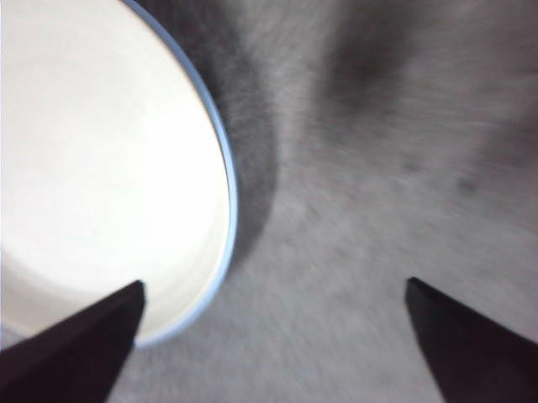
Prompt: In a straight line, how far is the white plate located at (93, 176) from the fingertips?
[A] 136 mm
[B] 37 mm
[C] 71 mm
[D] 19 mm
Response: [A]

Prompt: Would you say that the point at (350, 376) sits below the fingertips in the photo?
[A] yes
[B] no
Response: [A]

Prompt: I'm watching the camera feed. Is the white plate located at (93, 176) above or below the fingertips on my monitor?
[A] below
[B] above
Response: [B]

